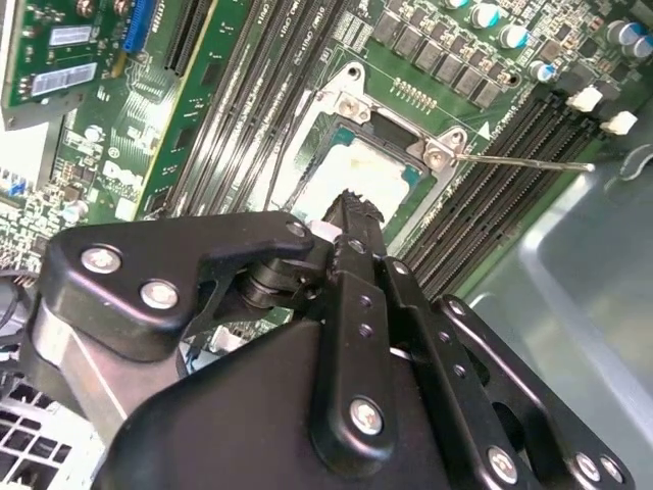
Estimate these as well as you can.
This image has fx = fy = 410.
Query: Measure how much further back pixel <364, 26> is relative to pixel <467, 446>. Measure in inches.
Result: It's 3.9 in farther away.
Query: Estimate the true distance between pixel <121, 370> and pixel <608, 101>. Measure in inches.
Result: Looks like 7.6 in.
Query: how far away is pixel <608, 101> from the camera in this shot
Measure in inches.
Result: 6.4 in from the camera.
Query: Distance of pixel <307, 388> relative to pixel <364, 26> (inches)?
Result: Estimated: 5.9 in.
